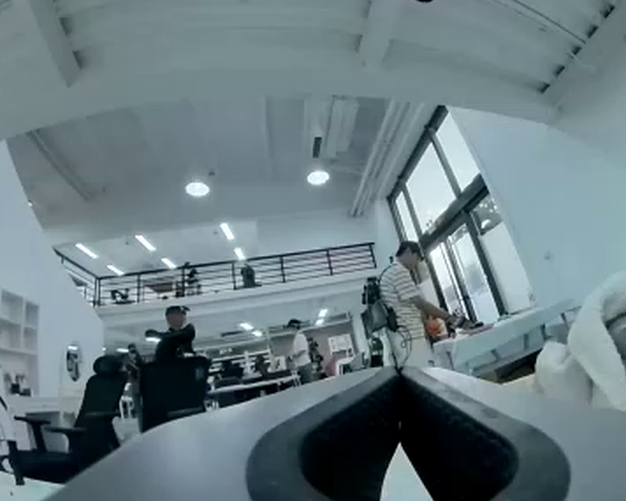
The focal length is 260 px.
Let me know the depth of the spot at (537, 129). Use a full sentence.
Answer: In this image, the depth of the spot at (537, 129) is roughly 2.01 m.
Depth to the spot at (458, 139), please. Use a full sentence.
Answer: The spot at (458, 139) has a depth from the camera of 3.83 m.
If you measured straight from the spot at (498, 173) to the spot at (521, 90) with a ruler, what would you get? Use a full sentence.
Answer: The segment joining the spot at (498, 173) and the spot at (521, 90) has a length of 1.21 m.
What's the length of the vector from the spot at (458, 139) to the spot at (561, 113)? Use a full sentence.
Answer: The vector from the spot at (458, 139) to the spot at (561, 113) has a length of 2.22 m.
Could you figure out which of the spot at (563, 171) and the spot at (498, 173) is farther away? Use a full sentence.
Answer: Between the spot at (563, 171) and the spot at (498, 173), the greater distance from the camera belongs to the spot at (498, 173).
What is the depth value of the spot at (561, 113)? Use a full sentence.
Answer: Looking through the camera, the spot at (561, 113) is about 1.67 m away.
The spot at (225, 271) or the spot at (521, 90), farther from camera? Use a full sentence.
Answer: Seen from the camera, of the spot at (225, 271) and the spot at (521, 90) the further one is the spot at (225, 271).
